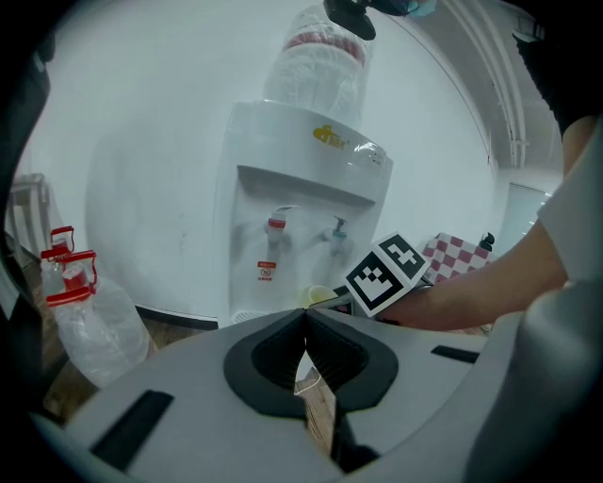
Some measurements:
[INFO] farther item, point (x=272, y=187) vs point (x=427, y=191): Point (x=427, y=191)
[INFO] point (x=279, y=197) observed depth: 0.210 m
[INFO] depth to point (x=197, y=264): 0.446 m
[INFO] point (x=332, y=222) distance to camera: 0.256 m
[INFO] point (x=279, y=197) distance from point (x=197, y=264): 0.446 m
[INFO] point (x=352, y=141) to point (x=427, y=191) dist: 0.800 m
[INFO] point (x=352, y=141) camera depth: 0.189 m
